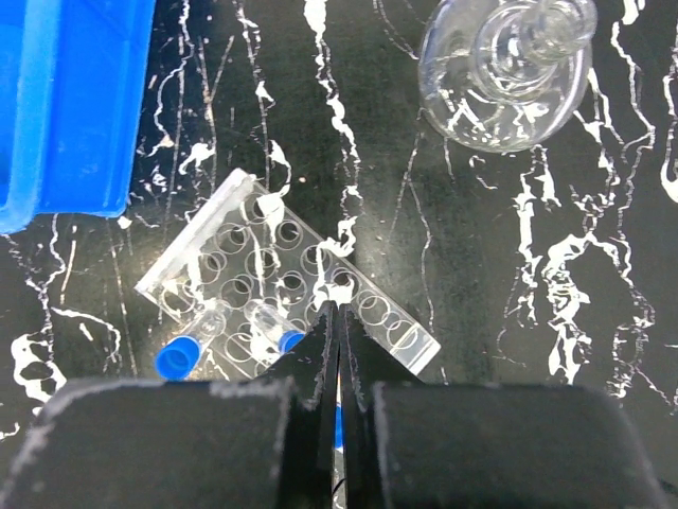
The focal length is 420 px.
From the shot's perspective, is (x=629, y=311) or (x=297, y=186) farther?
(x=629, y=311)

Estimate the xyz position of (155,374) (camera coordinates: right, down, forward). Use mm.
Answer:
(-107, 66, 234)

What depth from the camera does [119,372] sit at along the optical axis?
232 mm

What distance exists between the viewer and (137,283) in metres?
0.227

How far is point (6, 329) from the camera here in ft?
0.736

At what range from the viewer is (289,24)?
219 mm

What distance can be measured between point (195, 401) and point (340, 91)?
0.712 ft

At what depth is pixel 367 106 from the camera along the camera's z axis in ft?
0.743

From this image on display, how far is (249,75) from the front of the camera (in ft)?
0.722

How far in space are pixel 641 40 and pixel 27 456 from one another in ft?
1.029

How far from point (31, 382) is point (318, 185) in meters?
0.194

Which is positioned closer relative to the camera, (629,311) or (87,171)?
(87,171)

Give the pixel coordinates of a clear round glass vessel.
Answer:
[506, 58]

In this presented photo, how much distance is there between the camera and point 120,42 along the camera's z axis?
7.42 inches

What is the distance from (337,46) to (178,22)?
3.29 inches

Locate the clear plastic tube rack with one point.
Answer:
(278, 278)

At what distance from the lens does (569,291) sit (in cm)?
24.7

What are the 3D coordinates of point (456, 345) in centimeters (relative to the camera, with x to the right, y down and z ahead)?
(6.7, 5.1, 24.6)

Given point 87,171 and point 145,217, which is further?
point 145,217
